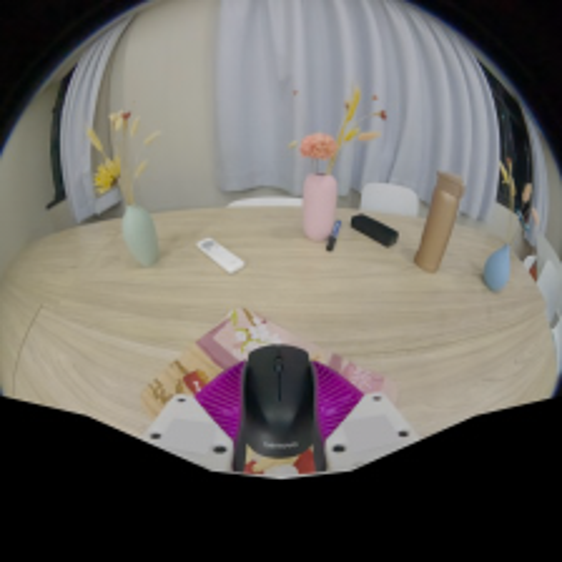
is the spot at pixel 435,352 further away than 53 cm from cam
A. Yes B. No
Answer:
B.
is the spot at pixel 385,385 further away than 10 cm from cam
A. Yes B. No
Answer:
A.
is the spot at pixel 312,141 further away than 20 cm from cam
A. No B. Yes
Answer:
B.
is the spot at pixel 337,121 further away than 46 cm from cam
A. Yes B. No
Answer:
A.
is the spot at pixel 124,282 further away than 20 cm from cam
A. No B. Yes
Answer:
B.
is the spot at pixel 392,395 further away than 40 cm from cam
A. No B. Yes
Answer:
A.
